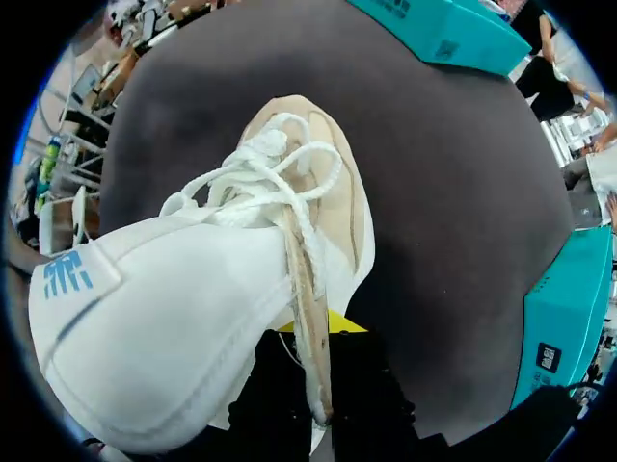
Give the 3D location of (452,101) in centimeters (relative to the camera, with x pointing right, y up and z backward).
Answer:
(19.4, 20.1, -20.4)

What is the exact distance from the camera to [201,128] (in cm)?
20.9

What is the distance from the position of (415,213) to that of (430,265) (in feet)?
0.188

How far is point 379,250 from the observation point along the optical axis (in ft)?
0.639

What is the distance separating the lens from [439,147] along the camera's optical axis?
0.656 ft

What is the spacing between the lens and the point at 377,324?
18.9 cm

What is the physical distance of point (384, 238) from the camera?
195mm

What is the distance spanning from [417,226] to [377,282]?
0.072m

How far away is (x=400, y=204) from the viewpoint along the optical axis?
7.75 inches

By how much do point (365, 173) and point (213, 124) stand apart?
0.670 ft

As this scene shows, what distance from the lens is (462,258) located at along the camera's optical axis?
0.627 feet

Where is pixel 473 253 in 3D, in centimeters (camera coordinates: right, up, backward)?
(17.9, -2.0, -19.1)

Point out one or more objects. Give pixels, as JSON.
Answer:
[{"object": "shoe", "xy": [289, 221]}]

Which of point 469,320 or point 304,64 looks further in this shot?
point 304,64

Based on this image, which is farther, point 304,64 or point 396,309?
point 304,64

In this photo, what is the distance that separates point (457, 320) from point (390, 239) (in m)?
0.133

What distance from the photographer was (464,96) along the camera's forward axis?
205 mm
